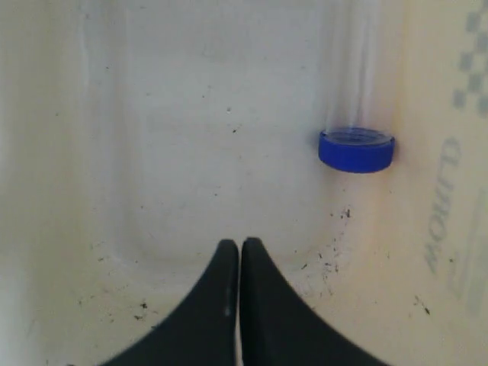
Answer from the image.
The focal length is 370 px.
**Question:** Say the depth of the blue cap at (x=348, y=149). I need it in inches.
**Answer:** Around 6.7 inches.

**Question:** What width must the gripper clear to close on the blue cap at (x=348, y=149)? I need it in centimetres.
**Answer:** Around 3.3 centimetres.

